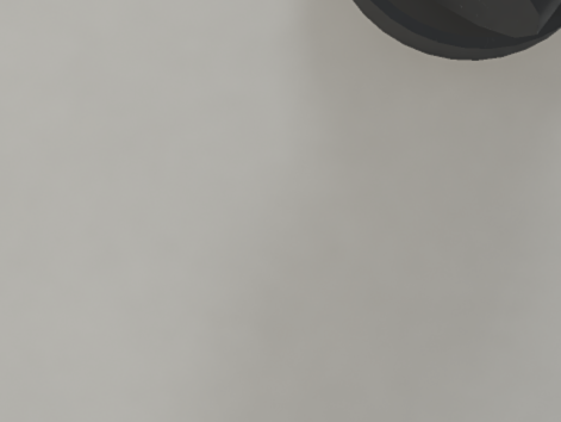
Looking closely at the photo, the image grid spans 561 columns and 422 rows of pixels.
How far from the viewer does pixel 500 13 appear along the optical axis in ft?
1.686

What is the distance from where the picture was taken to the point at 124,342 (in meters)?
0.591

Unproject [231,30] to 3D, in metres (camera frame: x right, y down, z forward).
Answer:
(-0.021, -0.077, 0.602)

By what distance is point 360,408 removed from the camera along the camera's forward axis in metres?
0.593

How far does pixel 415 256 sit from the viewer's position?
0.599 meters

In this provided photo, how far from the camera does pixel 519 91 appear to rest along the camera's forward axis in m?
0.606

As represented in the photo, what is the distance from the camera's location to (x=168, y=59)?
23.61 inches

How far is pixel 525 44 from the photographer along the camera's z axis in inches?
23.00

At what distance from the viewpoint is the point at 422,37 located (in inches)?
22.68

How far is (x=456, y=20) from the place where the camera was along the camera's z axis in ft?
1.873
